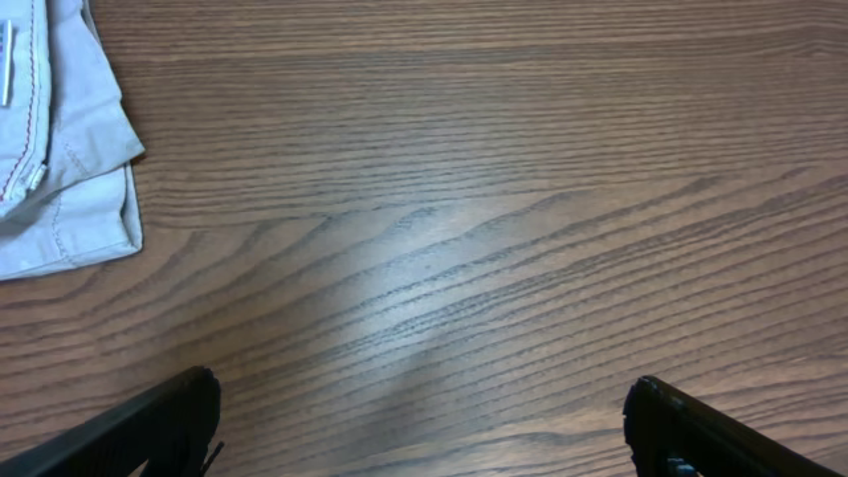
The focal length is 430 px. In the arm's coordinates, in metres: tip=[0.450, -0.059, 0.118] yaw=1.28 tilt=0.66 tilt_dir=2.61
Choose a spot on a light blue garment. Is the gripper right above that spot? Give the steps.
Light blue garment: at (69, 204)
Spot straight below the gripper: (376, 350)
Offset right in the image ~ -0.139 m
Offset up in the image ~ 0.063 m
Image right, in the arm's axes = (cos(yaw), sin(yaw)) = (cos(1.28), sin(1.28)) = (0.287, 0.958)
Image up, in the arm's axes = (-sin(yaw), cos(yaw)) = (-0.958, 0.287)
Move = offset right * image right + offset up * image up = -0.139 * (0.287, 0.958) + 0.063 * (-0.958, 0.287) = (-0.100, -0.115) m
Target = tip + move = (0.450, -0.059) + (-0.100, -0.115) = (0.350, -0.174) m
Distance to move = sqrt((-0.100)**2 + (-0.115)**2) = 0.152 m
Lined up (within 0.02 m)? 0.152 >= 0.02, so no
